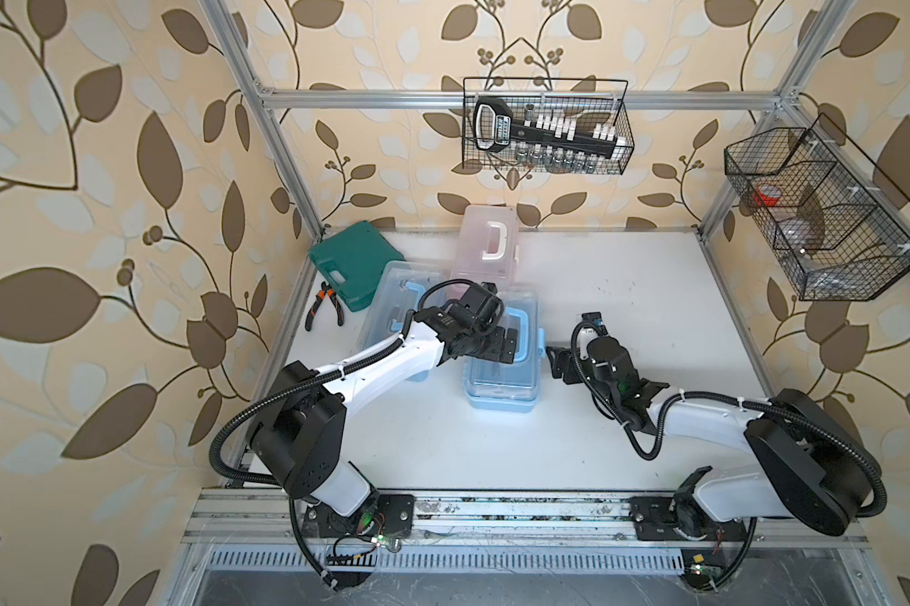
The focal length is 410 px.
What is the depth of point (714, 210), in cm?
118.5
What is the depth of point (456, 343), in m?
0.610
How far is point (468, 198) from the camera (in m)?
1.177
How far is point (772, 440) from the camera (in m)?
0.445
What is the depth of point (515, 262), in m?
1.049
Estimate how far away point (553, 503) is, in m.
0.776
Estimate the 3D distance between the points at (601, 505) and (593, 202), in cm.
77.2
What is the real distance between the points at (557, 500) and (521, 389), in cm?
21.6
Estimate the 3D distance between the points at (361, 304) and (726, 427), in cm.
80.5
